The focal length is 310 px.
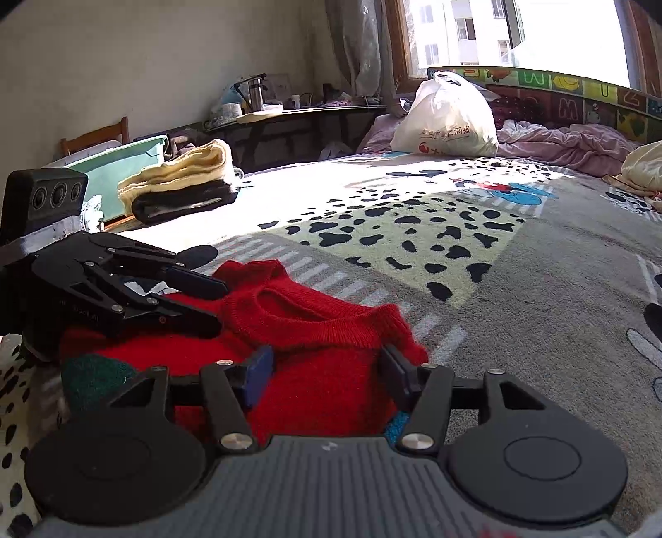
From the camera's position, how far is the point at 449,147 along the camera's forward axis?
863 millimetres

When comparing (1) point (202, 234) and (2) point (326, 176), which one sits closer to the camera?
(1) point (202, 234)

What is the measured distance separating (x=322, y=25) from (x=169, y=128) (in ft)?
4.367

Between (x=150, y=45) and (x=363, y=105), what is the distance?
1.381 metres

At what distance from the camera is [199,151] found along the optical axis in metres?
0.533

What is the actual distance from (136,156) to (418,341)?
1348mm

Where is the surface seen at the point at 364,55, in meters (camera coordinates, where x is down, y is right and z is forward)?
(-1.341, 0.226, 1.481)

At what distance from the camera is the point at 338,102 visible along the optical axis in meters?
1.569

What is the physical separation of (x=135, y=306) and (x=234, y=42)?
2146 millimetres

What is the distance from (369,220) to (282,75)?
202.9 centimetres

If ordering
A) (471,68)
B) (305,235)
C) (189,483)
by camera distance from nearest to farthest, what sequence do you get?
(189,483), (305,235), (471,68)

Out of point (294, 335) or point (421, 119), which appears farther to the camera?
point (421, 119)

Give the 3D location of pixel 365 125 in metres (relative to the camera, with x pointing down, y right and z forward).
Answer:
(-1.029, 0.257, 1.869)

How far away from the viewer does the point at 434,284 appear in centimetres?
24.7

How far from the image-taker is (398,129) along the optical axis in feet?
3.417

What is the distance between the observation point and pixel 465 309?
0.214 m

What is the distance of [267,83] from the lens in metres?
1.641

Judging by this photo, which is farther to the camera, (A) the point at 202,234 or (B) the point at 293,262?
(A) the point at 202,234

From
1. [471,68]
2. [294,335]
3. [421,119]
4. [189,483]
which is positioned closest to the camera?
[189,483]

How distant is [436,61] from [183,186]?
5.364ft

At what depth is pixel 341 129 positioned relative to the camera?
200.8 centimetres

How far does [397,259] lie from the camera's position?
0.949 ft

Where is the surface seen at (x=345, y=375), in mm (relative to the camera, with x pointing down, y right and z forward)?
(42, 8, 132)
